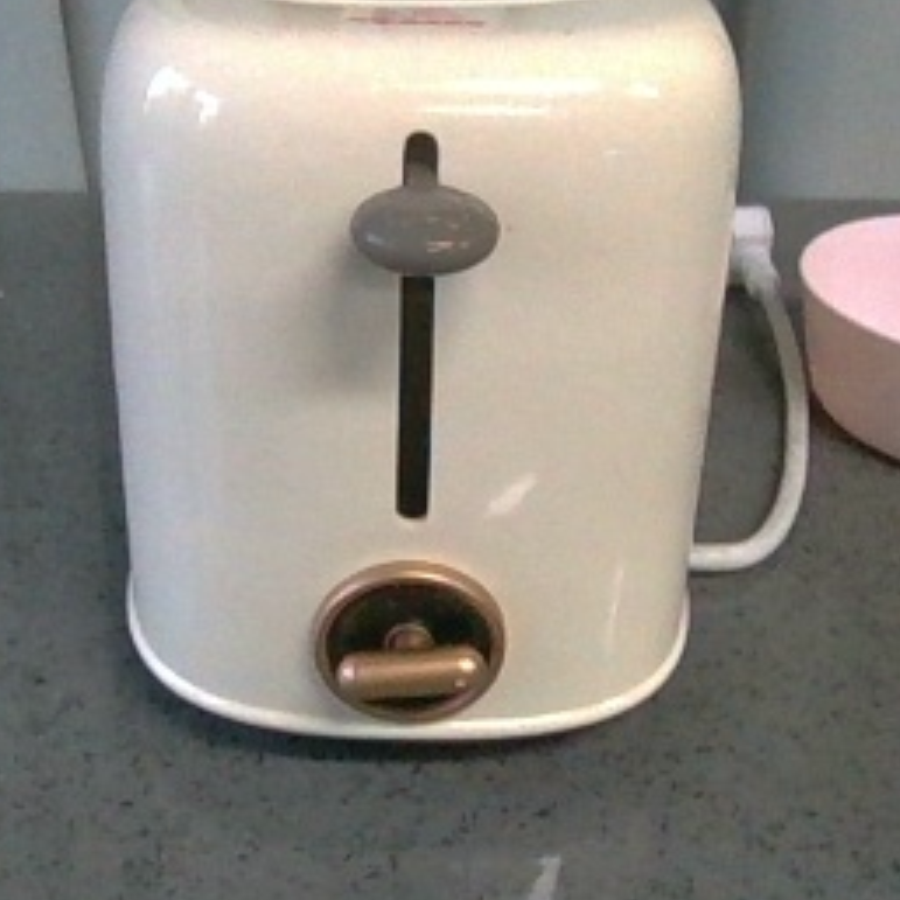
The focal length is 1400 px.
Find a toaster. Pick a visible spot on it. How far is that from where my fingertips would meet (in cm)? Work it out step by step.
Where the fingertips would meet: at (464, 718), depth ~ 10.2 cm
Toaster: at (418, 211), depth ~ 22.3 cm
Forward = object depth - fingertip depth = 22.3 - 10.2 = 12.1 cm
Right of the fingertips ~ 0.3 cm
Down from the fingertips ~ -5.5 cm
Distance = sqrt(forward**2 + right**2 + down**2) = sqrt(12.1**2 + 0.3**2 + (-5.5)**2) = 13.3 cm
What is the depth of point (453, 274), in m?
0.245
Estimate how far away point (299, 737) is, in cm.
32.0
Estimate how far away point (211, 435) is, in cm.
26.8
